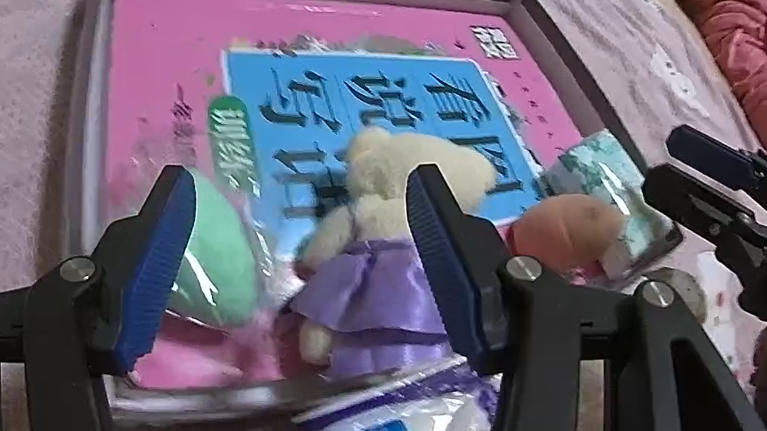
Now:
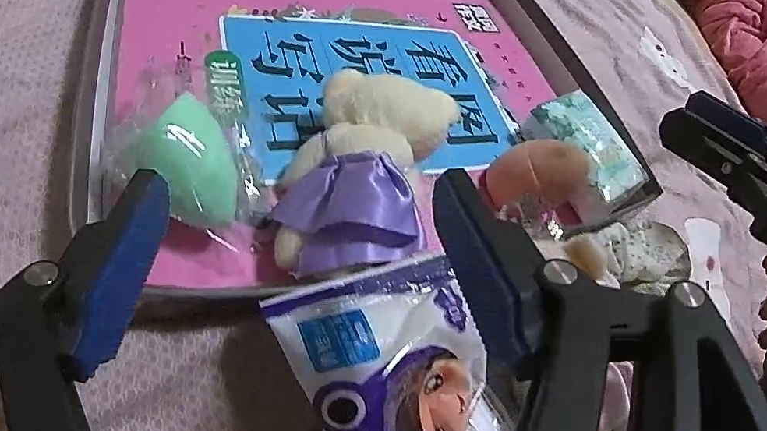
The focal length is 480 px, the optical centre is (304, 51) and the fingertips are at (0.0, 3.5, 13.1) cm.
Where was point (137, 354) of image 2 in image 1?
out of view
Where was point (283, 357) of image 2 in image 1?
out of view
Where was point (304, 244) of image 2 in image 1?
[334, 343]
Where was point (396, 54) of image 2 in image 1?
[416, 91]
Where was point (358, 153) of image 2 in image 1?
[393, 239]
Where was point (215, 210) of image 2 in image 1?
[228, 303]
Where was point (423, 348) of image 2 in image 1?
out of view
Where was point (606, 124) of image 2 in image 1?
[632, 168]
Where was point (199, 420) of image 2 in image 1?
out of view
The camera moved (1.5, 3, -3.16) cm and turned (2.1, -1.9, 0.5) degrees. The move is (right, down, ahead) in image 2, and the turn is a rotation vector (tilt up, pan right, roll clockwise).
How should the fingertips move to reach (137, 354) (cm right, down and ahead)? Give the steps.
In image 1: out of view, so can't triangulate
Depth ≈ 13.2 cm
Right of the camera ≈ -5.7 cm
Down from the camera ≈ 10.3 cm
From the fingertips = (right, down, depth) − fingertips = (-5.7, 10.3, 13.2) − (0.0, 3.5, 13.1) = (-5.7, 6.8, 0.1) cm
Between the fingers? no
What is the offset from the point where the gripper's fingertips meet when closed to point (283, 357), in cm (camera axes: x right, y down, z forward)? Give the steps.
In image 1: out of view, so can't triangulate
Depth ≈ 14.8 cm
Right of the camera ≈ -0.8 cm
Down from the camera ≈ 11.0 cm
From the fingertips = (right, down, depth) − fingertips = (-0.8, 11.0, 14.8) − (0.0, 3.5, 13.1) = (-0.8, 7.5, 1.7) cm
Between the fingers? no
